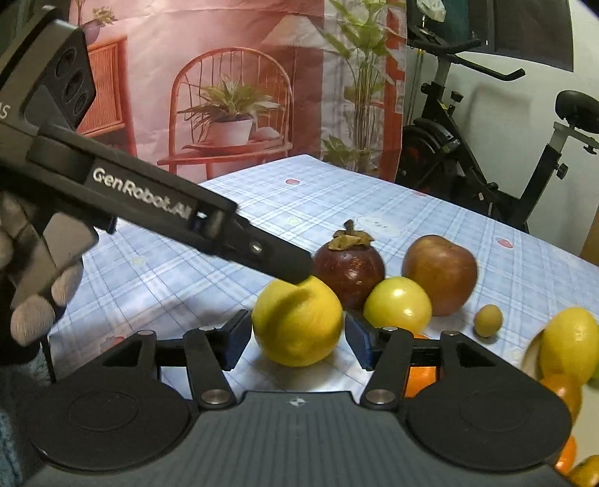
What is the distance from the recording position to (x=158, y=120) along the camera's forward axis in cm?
71.3

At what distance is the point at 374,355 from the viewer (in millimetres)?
87

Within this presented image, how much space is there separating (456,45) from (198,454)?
1039 millimetres

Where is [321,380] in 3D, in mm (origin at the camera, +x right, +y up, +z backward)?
(17, -83, -156)

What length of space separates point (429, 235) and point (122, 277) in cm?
28.1

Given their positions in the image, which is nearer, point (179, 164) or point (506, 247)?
point (506, 247)

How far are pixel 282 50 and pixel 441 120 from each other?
704mm

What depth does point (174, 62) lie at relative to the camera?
2.104 ft

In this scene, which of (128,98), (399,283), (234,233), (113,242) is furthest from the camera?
(128,98)

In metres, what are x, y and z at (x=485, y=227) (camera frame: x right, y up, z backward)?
(0.286, 0.025, -0.346)

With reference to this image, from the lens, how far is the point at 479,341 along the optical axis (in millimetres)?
174

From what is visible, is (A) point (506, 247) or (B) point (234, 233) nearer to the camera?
(B) point (234, 233)

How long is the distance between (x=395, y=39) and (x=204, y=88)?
76.6cm

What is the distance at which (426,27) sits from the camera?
111.3 cm

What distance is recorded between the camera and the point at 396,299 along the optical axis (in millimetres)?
162

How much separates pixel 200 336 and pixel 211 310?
12.9cm

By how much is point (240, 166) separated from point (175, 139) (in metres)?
0.23

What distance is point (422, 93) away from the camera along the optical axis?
1.02 metres

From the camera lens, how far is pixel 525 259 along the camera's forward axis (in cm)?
27.2

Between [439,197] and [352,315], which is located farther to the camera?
[439,197]

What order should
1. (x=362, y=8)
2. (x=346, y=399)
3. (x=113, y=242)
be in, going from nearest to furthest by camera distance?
1. (x=346, y=399)
2. (x=113, y=242)
3. (x=362, y=8)

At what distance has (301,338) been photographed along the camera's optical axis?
127 mm

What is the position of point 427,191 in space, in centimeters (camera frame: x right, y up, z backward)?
(58.8, 23.1, -112.0)
